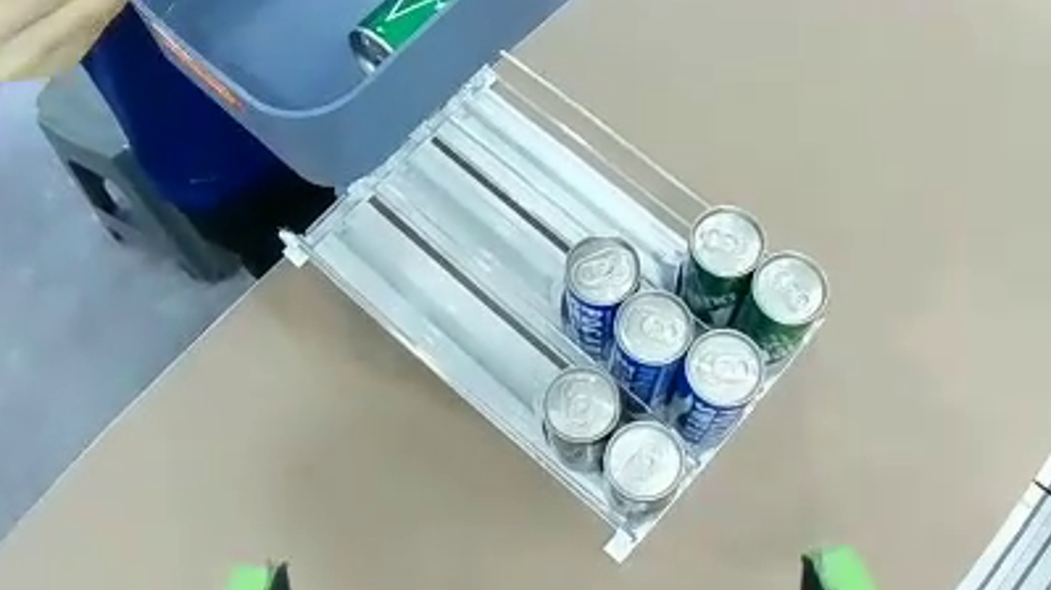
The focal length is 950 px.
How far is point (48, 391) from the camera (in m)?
1.679
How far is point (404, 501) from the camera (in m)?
0.718
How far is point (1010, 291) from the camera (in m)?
0.758
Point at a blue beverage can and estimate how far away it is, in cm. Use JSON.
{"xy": [654, 322], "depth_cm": 61.1}
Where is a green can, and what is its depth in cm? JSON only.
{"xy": [783, 309], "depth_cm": 61.3}
